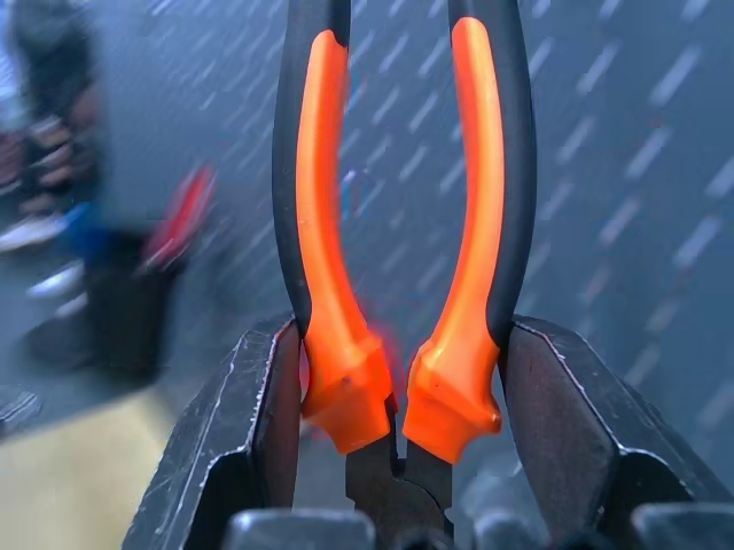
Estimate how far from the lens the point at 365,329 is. 9.1cm
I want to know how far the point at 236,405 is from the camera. 6.6cm
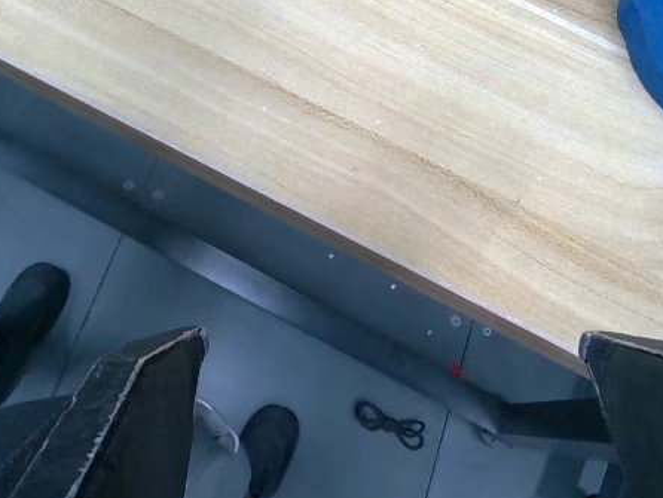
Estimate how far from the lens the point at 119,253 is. 77.1cm
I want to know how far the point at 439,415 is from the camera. 72.9cm
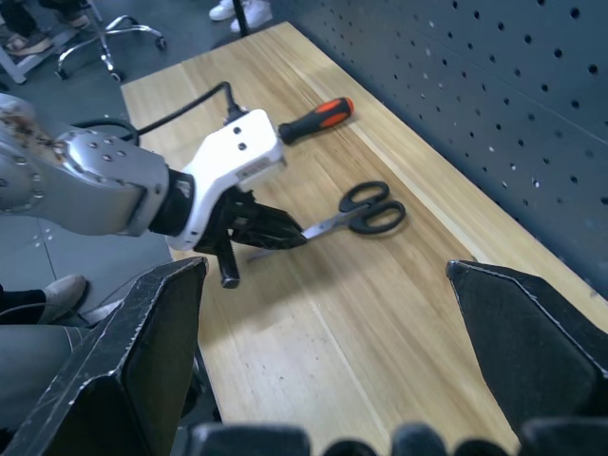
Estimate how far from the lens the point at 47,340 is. 35.6cm
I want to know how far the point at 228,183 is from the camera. 25.6cm
